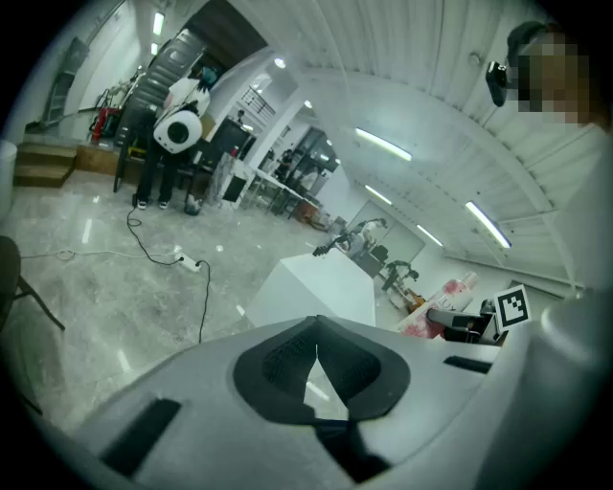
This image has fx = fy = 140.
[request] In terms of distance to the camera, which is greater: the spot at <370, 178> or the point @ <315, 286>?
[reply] the spot at <370, 178>
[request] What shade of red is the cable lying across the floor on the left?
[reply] The cable running across the floor there is black, not red.
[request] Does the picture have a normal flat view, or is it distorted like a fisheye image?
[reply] It is distorted like a fisheye image, with curved lines and dark corners.
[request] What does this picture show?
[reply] A tilted wide-angle view from a gripper shows a large indoor workspace with a shiny grey floor, a white block-shaped stand, a person standing in the background, and another person close by at the upper right.
